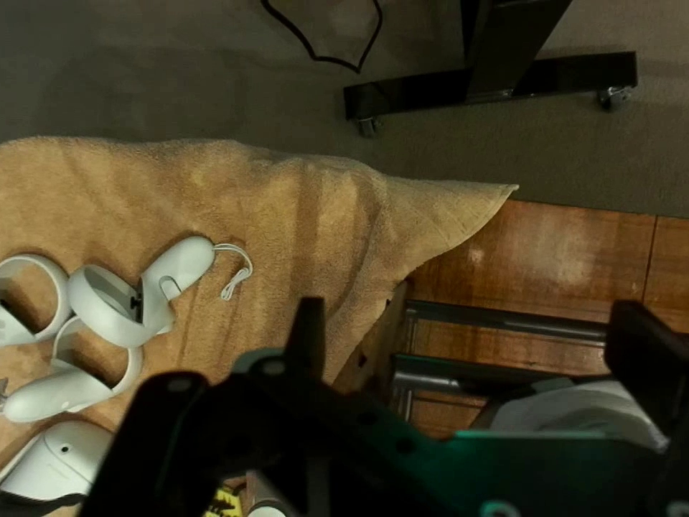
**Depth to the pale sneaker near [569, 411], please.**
17.1 centimetres

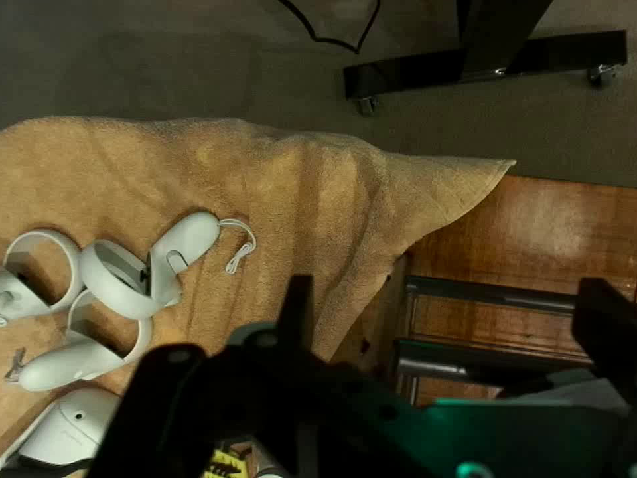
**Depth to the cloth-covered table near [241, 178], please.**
52.5 centimetres

